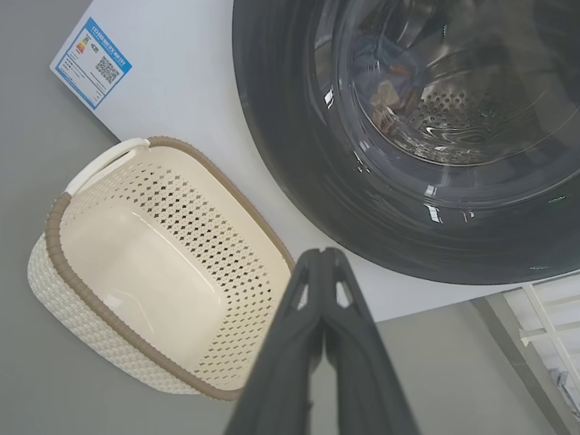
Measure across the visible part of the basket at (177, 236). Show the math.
Actual span ~ 24.0 cm
Edge pixels: (114, 363), (213, 165)
Span in the image = sqrt((213 - 114)**2 + (363 - 165)**2) = 221 px
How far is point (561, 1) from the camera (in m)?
0.310
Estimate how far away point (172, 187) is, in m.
0.490
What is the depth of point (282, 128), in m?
0.389
